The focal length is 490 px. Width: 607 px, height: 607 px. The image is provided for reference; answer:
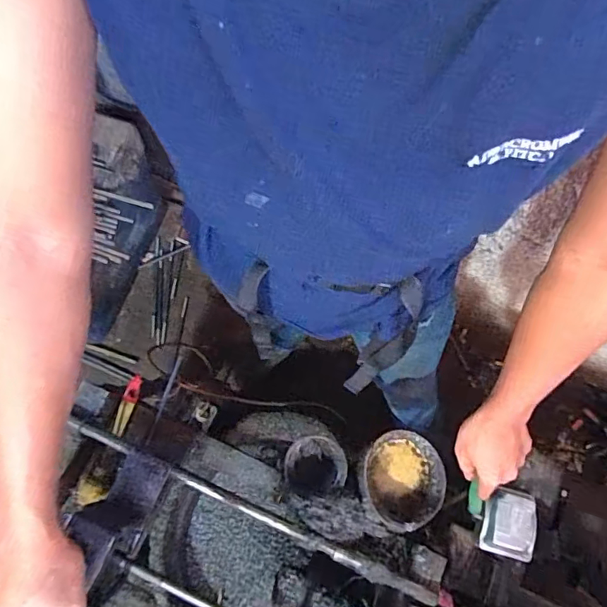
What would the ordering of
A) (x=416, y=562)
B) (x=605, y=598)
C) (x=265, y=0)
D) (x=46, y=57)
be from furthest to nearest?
(x=605, y=598), (x=416, y=562), (x=46, y=57), (x=265, y=0)

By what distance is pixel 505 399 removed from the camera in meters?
0.515

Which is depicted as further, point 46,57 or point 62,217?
point 62,217

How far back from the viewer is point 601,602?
102.1 cm

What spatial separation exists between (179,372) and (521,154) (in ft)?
3.934

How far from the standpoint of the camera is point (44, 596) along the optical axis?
37.7 cm

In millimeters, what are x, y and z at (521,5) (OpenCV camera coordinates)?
(81, -111, 182)

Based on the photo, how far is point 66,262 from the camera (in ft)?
1.085

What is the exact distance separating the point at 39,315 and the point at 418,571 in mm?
534

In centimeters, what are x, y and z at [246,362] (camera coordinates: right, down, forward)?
(-15.9, 16.5, 137.3)

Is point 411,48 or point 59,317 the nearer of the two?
point 411,48

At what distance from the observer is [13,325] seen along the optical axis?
0.328 metres

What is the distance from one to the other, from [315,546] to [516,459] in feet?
0.862

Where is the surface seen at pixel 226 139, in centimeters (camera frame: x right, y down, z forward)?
(-4.7, -10.0, 30.0)

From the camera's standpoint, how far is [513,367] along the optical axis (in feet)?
1.619

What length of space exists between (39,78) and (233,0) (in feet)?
0.379

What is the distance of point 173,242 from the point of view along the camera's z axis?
4.797 feet

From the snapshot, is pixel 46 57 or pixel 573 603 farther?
pixel 573 603

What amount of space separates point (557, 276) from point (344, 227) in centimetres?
19.7

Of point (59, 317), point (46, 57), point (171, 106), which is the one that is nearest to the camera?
point (46, 57)

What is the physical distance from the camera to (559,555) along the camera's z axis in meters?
1.104

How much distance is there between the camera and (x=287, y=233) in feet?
1.235

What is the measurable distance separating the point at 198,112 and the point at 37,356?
201 mm
